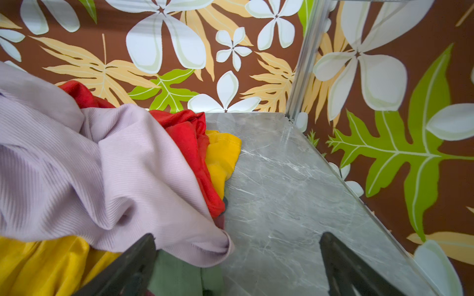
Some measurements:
Projected onto the approach axis, the distance from the fingertips to the red garment at pixel <183, 124> comes to 17.2 cm.
Measured along the approach axis, the fingertips are short of the cloth at pixel <176, 279> by 2.6 cm.
Projected onto the approach axis, the distance from the fingertips to the lilac garment at pixel <97, 179> comes to 4.9 cm.
Viewed through the wrist-mounted camera, the lilac garment at pixel <97, 179> is displaced vertically from the gripper's boresight by 0.5 cm up.
Horizontally, the lilac garment at pixel <97, 179> is offset from the gripper to the left.
